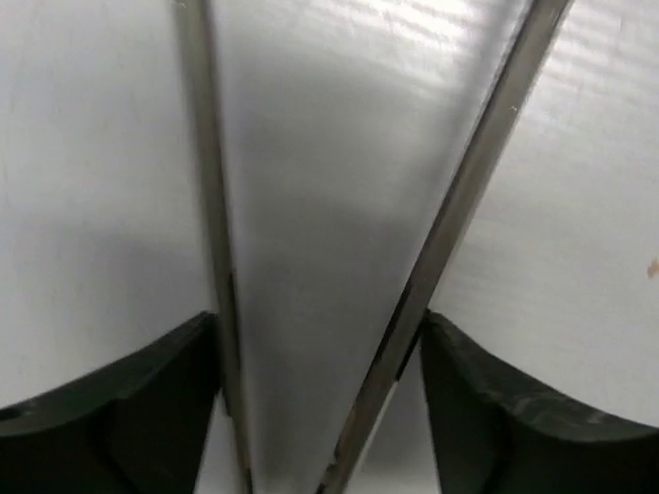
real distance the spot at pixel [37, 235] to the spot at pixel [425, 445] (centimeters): 13
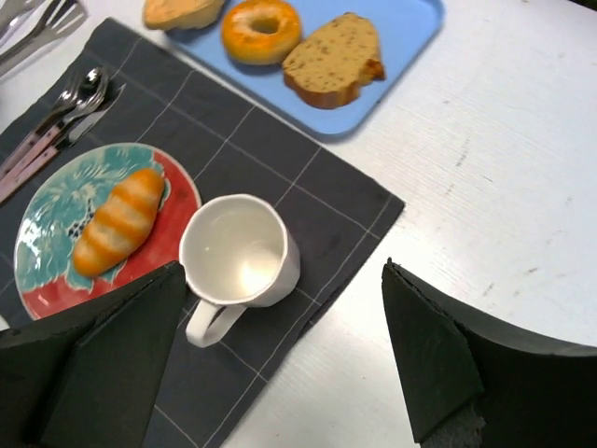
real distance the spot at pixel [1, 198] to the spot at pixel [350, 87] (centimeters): 44
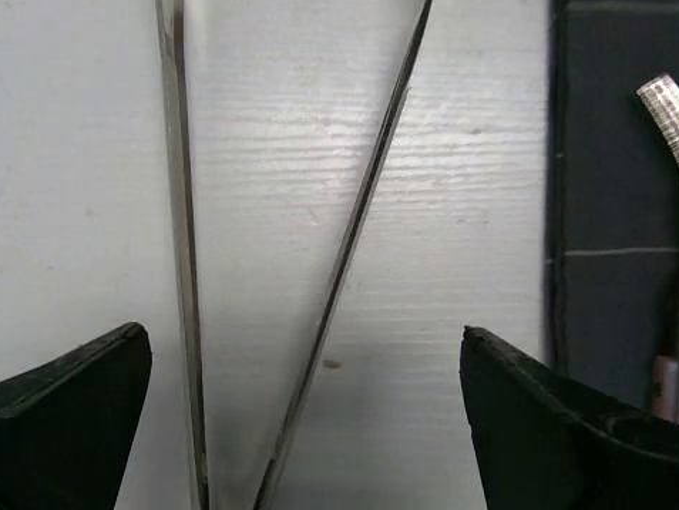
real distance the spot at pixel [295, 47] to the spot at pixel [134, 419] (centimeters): 13
